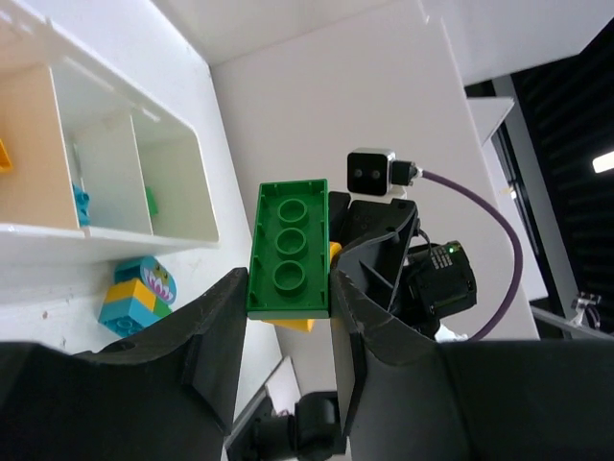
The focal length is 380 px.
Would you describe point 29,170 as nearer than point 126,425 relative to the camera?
No

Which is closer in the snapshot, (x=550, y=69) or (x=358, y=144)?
(x=358, y=144)

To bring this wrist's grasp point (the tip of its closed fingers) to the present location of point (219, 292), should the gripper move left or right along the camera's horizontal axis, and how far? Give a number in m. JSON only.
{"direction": "left", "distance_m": 0.022}

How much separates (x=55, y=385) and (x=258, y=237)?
4.57 inches

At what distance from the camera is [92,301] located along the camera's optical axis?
0.33 metres

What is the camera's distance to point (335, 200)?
0.34m

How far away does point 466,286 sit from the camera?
363 mm

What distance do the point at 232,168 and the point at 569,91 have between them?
135.79 inches

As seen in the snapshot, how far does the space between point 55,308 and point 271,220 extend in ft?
0.77

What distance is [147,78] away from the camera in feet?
1.79

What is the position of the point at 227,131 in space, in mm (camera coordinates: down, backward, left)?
(-250, -893, 194)

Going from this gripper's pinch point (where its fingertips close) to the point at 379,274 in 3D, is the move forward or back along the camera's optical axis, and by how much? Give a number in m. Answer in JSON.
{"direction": "forward", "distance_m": 0.136}

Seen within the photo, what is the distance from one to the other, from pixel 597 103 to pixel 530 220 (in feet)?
4.04

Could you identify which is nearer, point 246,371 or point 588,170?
point 246,371

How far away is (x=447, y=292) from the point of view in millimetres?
365

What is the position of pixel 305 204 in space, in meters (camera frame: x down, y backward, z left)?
(-0.013, -0.157, 0.002)

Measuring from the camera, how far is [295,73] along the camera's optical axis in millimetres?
872

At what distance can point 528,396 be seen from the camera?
3.1cm

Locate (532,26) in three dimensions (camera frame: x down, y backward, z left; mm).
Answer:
(-626, -1108, -669)

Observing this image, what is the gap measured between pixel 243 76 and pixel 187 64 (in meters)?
0.19

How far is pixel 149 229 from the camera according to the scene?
329 mm

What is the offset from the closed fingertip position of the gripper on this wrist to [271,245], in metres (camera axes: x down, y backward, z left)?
(-0.012, -0.003, 0.010)

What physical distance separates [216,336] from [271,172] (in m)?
0.80

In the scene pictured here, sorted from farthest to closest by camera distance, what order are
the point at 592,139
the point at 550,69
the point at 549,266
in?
the point at 549,266 → the point at 550,69 → the point at 592,139

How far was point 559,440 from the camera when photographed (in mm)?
29

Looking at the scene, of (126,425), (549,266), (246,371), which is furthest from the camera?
(549,266)

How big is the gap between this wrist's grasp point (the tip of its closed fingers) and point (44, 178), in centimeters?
20.8
